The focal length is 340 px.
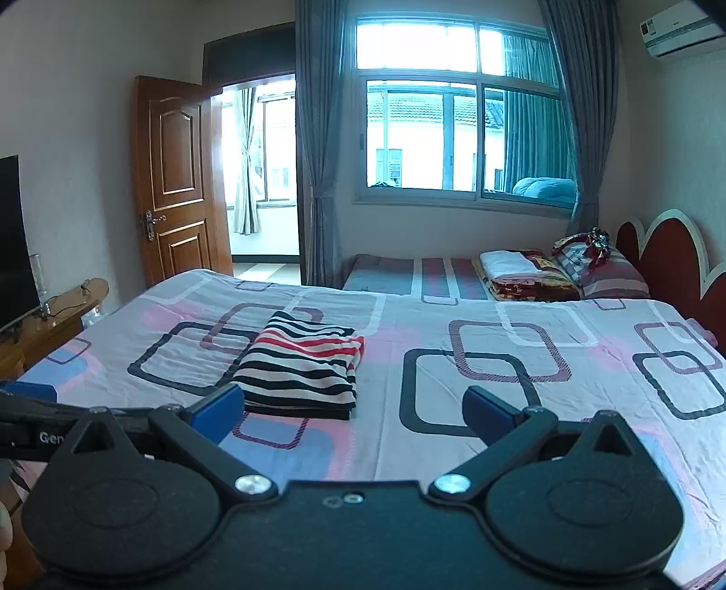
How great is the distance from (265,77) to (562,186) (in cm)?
247.8

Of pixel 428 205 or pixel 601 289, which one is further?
pixel 428 205

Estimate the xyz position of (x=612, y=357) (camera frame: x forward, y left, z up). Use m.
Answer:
(0.623, -0.600, -0.113)

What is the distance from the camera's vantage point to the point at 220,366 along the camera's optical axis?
2.053ft

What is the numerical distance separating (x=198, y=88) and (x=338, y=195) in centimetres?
141.1

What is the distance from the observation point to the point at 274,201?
3.829 meters

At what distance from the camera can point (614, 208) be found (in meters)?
1.873

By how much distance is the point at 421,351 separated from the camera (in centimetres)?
69.8

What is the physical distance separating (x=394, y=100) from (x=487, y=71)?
73.2 cm

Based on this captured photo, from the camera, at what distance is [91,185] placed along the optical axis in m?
1.383

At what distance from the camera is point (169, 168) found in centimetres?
187.7

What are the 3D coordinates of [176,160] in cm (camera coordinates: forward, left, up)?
(192.2, 125.5, 102.6)

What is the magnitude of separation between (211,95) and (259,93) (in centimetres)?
159.1

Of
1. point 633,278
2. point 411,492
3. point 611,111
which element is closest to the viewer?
point 411,492

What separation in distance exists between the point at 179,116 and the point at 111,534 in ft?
8.409

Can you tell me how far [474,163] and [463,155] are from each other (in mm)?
124

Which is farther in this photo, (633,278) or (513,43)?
(513,43)

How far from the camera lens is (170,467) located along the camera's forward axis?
0.057m

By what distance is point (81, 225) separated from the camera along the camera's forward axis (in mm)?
1370

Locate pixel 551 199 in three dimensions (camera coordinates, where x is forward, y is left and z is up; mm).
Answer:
(2247, -1531, 869)

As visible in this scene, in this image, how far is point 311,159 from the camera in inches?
80.83

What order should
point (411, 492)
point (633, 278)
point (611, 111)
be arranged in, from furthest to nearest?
point (611, 111) > point (633, 278) > point (411, 492)

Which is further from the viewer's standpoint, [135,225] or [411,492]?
[135,225]
